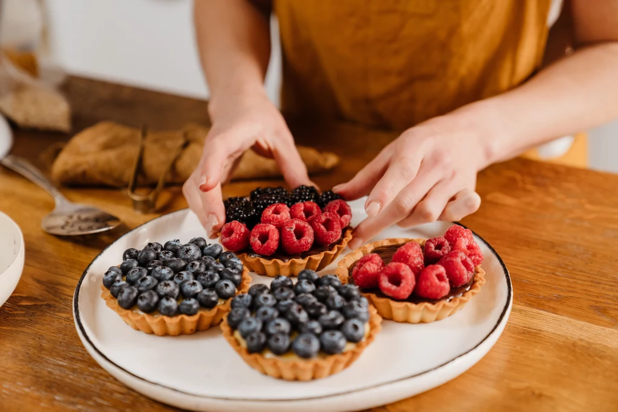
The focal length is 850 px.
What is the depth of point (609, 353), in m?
0.51
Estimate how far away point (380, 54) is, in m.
0.71
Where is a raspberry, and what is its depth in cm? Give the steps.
Location: (396, 280)
Opposite edges: (385, 266), (408, 295)
Apparent size = √((408 - 385)² + (295 - 266)²) = 37 px
Actual size ≈ 2.3 cm
Distance from the camera = focal length · actual size / apparent size = 850 · 2.3 / 37 = 52.8 cm
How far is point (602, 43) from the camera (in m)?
0.67
